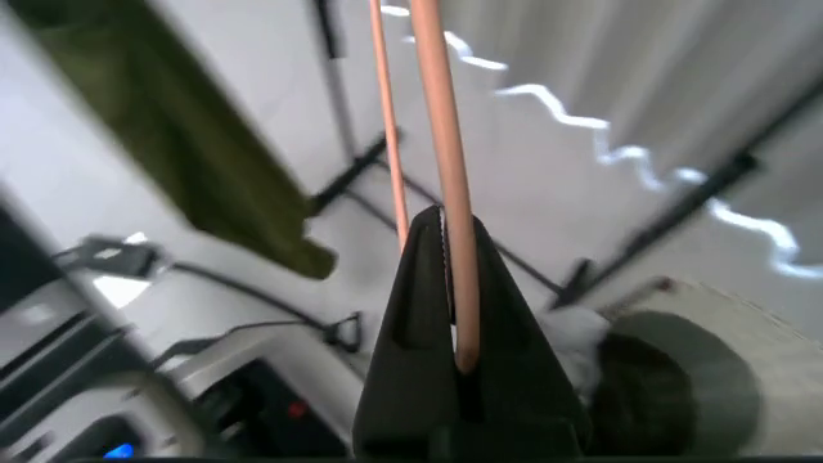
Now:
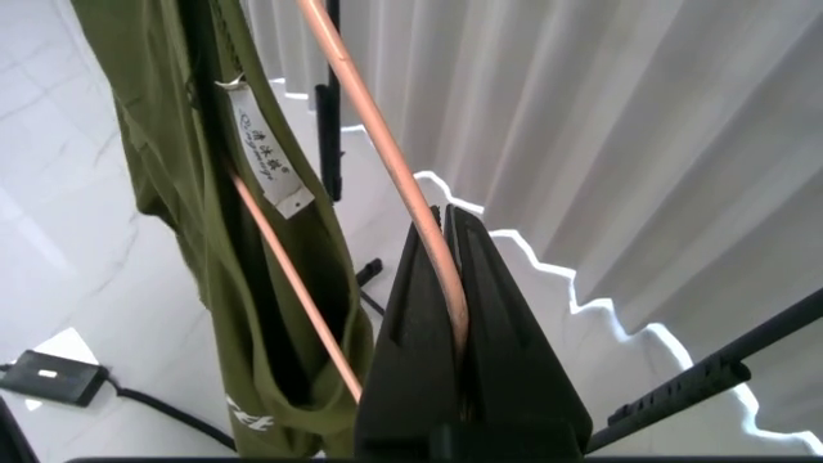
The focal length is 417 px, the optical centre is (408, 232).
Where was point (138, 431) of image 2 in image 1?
[195, 296]
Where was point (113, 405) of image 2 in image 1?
[170, 275]
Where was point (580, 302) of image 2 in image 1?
[610, 148]
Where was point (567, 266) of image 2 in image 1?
[596, 117]
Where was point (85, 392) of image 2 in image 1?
[143, 267]
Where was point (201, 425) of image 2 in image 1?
[248, 287]
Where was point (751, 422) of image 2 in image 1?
[783, 258]
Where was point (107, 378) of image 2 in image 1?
[160, 255]
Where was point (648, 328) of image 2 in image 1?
[681, 173]
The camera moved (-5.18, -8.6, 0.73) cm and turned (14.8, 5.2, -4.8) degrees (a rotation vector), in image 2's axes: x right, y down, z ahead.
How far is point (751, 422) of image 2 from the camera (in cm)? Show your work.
Match in image 1: (783, 258)
Lens distortion: too large to triangulate
Depth by eye ≈ 119.6 cm
